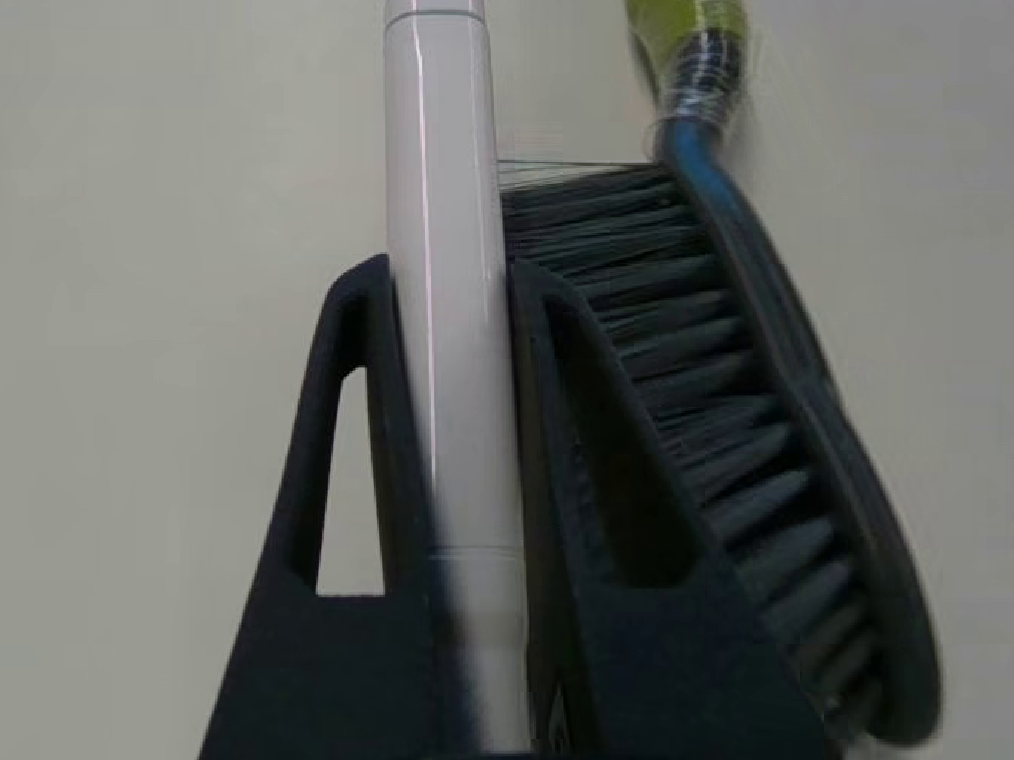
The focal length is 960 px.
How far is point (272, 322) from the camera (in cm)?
23.8
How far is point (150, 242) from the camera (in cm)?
25.4
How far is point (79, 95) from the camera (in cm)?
28.1
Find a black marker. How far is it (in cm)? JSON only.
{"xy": [440, 205], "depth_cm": 12.6}
